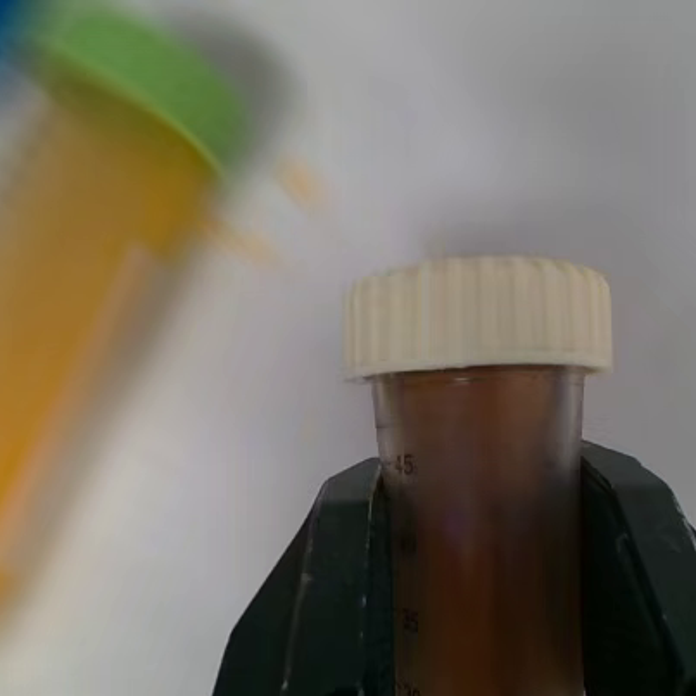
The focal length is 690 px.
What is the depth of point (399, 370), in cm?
7.8
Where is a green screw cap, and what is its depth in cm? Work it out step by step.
Location: (120, 52)
Edge pixels: (127, 100), (166, 33)
Size in pixels = √((166 - 127)² + (100 - 33)²) = 78 px
True size ≈ 1.3 cm
Distance = focal length · true size / size in pixels = 690 · 1.3 / 78 = 11.5 cm
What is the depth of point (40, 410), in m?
0.129
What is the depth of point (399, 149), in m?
0.136
